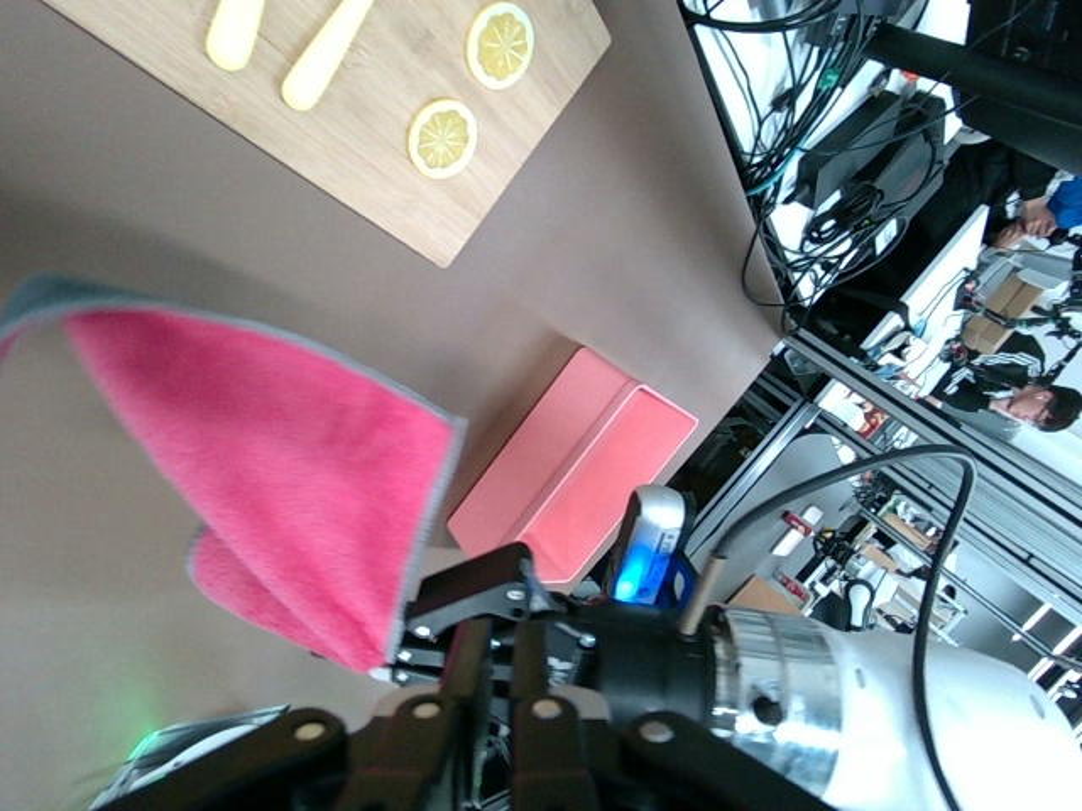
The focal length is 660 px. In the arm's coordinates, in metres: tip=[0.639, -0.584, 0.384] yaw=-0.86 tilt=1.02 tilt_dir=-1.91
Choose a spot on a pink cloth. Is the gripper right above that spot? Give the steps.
Pink cloth: pixel (256, 438)
Where the gripper would land: (57, 88)
Gap right in the picture ≈ -0.015 m, after correcting for the viewing angle (in raw pixels, the point is right of the landing spot)
Gap up in the picture ≈ -0.120 m
Picture right, in the arm's axes = (cos(yaw), sin(yaw)) = (cos(-0.86), sin(-0.86)) = (0.652, -0.758)
Picture up, in the arm's axes = (-sin(yaw), cos(yaw)) = (0.758, 0.652)
Move = gap right × picture right + gap up × picture up = -0.015 × (0.652, -0.758) + (-0.120) × (0.758, 0.652) = (-0.101, -0.067) m
New position = tip + move = (0.639, -0.584) + (-0.101, -0.067) = (0.538, -0.651) m
Distance to move = √((-0.101)² + (-0.067)²) = 0.121 m
Lined up (within 0.02 m)? 0.121 ≥ 0.02, so no
